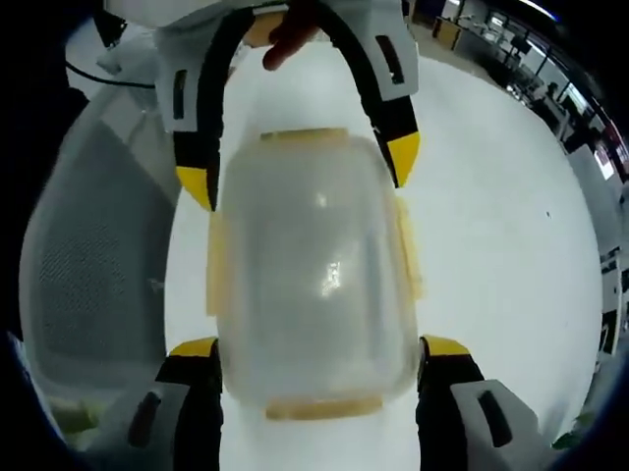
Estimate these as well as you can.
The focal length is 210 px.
Query: Looking at this photo, what's the depth of the surface at x=421, y=382? Tell me briefly.
Result: Somewhere near 72 millimeters.
Query: Find the depth of the surface at x=444, y=204. Tell me briefly.
Result: 197 millimeters, roughly.
Query: Let me know the depth of the surface at x=481, y=303. Tell me briefly.
Result: Somewhere near 164 millimeters.
Query: Report the depth value at the surface at x=266, y=224. Tell me briefly.
Result: That's 143 millimeters.
Query: As seen in the photo, which lies farther from the camera: the surface at x=427, y=342 or the surface at x=456, y=198? Tell me briefly.
Result: I think the surface at x=456, y=198.
Query: Find the depth of the surface at x=200, y=177. Tell me briefly.
Result: 108 millimeters from the camera.
Query: Let me check the distance from the surface at x=427, y=342 to the surface at x=456, y=198. Tell me briefly.
Result: Around 184 millimeters, point to point.
